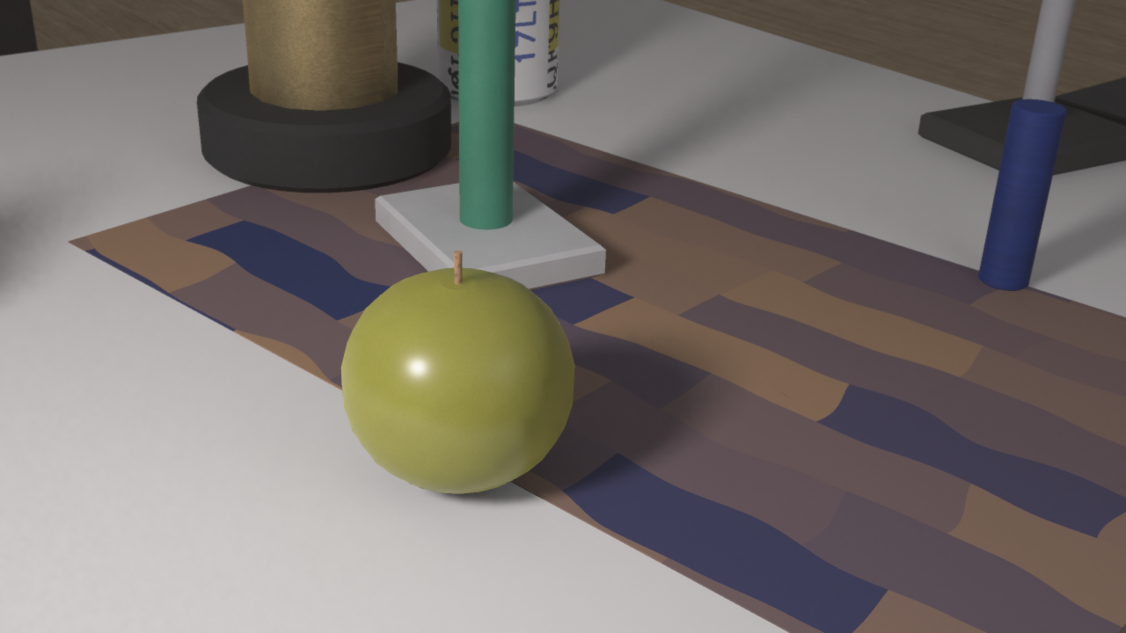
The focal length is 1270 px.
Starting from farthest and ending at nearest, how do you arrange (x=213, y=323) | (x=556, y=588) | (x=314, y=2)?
(x=314, y=2) → (x=213, y=323) → (x=556, y=588)

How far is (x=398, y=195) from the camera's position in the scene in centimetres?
59.0

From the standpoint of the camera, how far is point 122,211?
602 mm

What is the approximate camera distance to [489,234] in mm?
553

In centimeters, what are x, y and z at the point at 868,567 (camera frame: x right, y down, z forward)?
(9.1, 7.5, 37.8)

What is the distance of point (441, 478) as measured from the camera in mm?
380

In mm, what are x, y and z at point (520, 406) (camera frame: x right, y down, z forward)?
(-12, 26, 372)

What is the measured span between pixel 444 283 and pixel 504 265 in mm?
141

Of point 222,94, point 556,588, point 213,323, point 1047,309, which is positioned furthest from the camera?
point 222,94

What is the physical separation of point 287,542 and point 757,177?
372 millimetres

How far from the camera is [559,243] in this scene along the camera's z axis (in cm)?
54.6

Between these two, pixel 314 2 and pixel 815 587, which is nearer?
pixel 815 587

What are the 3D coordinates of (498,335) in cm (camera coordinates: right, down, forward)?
(-1.9, 0.6, 37.2)

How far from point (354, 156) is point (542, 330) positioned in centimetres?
26.9

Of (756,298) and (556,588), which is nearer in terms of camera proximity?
(556,588)

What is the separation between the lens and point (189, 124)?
2.354 feet

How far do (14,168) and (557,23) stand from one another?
1.036 ft

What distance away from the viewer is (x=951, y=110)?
0.73m

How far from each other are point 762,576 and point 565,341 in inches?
3.63

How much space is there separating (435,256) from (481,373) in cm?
17.7

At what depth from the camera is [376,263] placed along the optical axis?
55.8cm

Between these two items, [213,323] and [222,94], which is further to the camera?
[222,94]

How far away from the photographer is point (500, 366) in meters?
0.37
